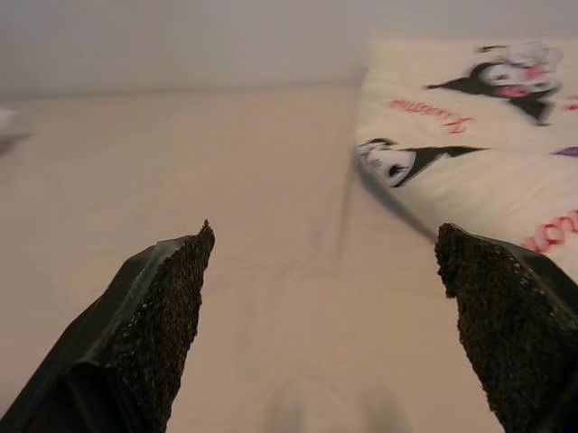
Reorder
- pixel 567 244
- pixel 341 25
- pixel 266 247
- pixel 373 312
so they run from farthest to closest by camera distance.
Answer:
1. pixel 341 25
2. pixel 266 247
3. pixel 373 312
4. pixel 567 244

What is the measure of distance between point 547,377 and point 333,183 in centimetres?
50.1

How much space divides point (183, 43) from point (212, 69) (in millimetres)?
83

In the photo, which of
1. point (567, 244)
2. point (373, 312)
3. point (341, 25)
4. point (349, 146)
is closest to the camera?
point (567, 244)

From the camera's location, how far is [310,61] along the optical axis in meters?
0.836

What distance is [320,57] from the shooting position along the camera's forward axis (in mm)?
828

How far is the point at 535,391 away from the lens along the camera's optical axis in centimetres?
6.6

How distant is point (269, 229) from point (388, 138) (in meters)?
0.224

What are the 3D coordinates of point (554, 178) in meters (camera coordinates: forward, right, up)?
(0.355, 0.260, 0.036)

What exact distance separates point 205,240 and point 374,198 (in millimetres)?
441

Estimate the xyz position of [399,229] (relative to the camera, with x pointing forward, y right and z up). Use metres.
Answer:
(0.473, 0.145, -0.019)

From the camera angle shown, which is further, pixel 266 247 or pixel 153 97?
pixel 153 97

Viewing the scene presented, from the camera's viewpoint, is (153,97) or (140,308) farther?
(153,97)

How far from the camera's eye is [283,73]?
0.857 metres

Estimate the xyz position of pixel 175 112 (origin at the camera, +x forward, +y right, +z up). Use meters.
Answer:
(0.820, -0.250, 0.229)

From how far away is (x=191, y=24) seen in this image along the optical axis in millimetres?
815

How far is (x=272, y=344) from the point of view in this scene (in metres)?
0.380

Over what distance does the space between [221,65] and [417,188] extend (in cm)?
62.1

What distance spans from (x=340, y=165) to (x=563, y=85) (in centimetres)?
40.6

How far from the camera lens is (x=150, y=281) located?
7.1cm

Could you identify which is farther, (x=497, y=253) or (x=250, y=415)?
(x=250, y=415)

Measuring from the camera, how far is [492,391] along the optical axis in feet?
0.258

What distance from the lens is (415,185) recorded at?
1.406 feet
